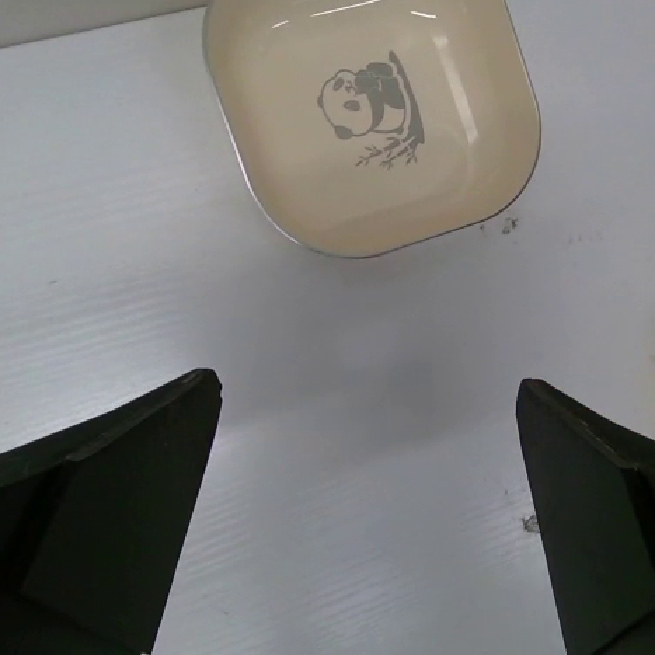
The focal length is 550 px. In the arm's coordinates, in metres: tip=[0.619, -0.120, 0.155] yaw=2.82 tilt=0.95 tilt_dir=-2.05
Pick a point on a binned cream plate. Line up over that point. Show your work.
Binned cream plate: at (379, 104)
Spot straight below the gripper: (319, 368)
Gap right in the image ≈ 0.028 m
Gap up in the image ≈ 0.136 m
Image right, in the arm's axes = (cos(yaw), sin(yaw)) = (cos(2.82), sin(2.82)) = (-0.949, 0.316)
Image up, in the arm's axes = (-sin(yaw), cos(yaw)) = (-0.316, -0.949)
Move = gap right × image right + gap up × image up = 0.028 × (-0.949, 0.316) + 0.136 × (-0.316, -0.949) = (-0.070, -0.120) m
Goal = tip + move = (0.619, -0.120) + (-0.070, -0.120) = (0.549, -0.240) m
Length of the move = √((-0.070)² + (-0.120)²) = 0.139 m
Lined up already (within 0.02 m)? 0.139 ≥ 0.02, so no
